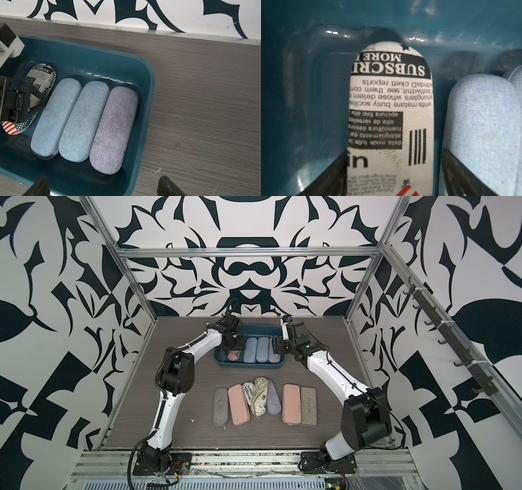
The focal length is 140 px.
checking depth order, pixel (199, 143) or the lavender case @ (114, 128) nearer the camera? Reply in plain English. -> Comparing pixel (199, 143) and the lavender case @ (114, 128), the smaller distance from the camera belongs to the lavender case @ (114, 128).
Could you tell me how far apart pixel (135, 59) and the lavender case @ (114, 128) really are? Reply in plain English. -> A straight line from pixel (135, 59) to the lavender case @ (114, 128) would be 12.7 cm long.
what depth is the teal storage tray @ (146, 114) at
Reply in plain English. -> The camera depth at the teal storage tray @ (146, 114) is 23.2 cm.
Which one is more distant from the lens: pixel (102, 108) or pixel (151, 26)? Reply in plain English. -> Comparing pixel (102, 108) with pixel (151, 26), the object at greater depth is pixel (151, 26).
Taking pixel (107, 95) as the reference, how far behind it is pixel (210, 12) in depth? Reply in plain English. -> Relative to the camera, pixel (210, 12) is deeper than pixel (107, 95) by 10.1 cm.
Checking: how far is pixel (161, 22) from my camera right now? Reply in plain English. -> Pixel (161, 22) appears at a camera distance of 40.4 cm.
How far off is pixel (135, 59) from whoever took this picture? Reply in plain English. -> Pixel (135, 59) is at a depth of 27.1 cm.
